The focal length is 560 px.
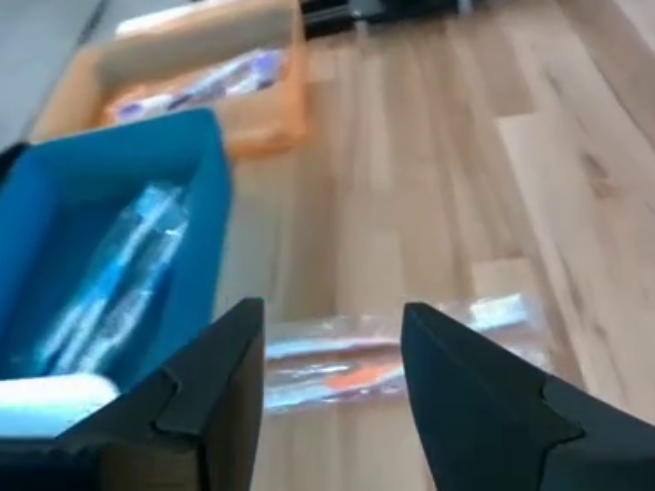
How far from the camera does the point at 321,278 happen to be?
1.277 feet

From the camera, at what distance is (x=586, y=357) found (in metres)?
0.311

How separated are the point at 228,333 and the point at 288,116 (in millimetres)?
416

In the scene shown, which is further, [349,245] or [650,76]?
[650,76]

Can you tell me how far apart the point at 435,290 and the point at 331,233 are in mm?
93

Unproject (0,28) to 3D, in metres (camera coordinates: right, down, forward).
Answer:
(-2.155, -1.433, 3.478)

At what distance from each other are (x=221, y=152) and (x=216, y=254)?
0.089m

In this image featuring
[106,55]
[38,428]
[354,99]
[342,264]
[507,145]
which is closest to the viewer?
[38,428]

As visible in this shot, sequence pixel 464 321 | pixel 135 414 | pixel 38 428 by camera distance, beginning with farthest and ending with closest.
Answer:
1. pixel 464 321
2. pixel 38 428
3. pixel 135 414

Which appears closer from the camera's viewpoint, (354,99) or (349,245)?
(349,245)

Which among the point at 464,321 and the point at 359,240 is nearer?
the point at 464,321

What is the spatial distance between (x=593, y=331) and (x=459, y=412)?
27.1 cm

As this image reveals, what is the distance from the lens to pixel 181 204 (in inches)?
17.68

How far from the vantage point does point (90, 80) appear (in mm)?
599

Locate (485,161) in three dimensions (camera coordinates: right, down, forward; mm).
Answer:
(118, -64, 431)

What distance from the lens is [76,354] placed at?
375 mm

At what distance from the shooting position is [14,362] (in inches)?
15.46

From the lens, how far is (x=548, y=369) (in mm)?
311

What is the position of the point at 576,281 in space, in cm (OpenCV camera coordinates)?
(14.7, 2.1, 34.3)

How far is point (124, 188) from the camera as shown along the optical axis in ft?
1.621

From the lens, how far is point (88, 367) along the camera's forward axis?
363mm

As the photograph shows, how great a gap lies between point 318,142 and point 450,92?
4.89 inches

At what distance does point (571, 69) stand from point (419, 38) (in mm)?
156
